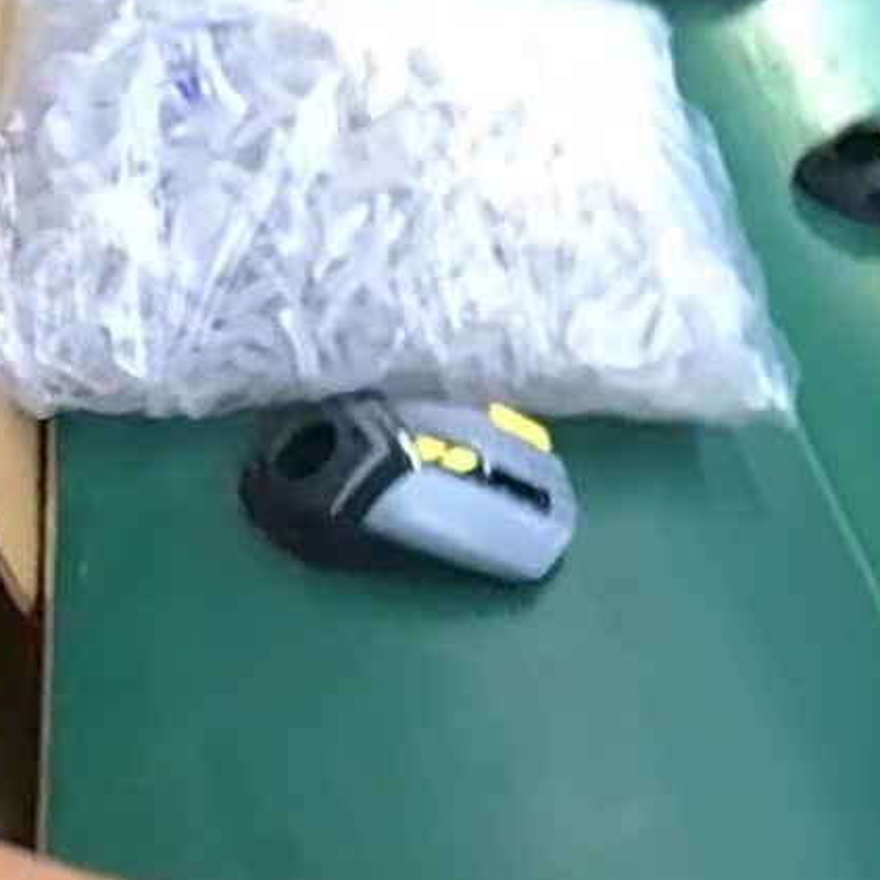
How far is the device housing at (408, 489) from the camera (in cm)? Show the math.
Edge pixels: (240, 468), (578, 502)
Real span ≈ 12.4 cm
Span in pixels = √((578 − 240)² + (502 − 468)²) = 340 px
Focal length ≈ 1350 px
Distance from the camera = focal length × real span ÷ span in pixels = 1350 × 12.4 ÷ 340 = 49.2 cm
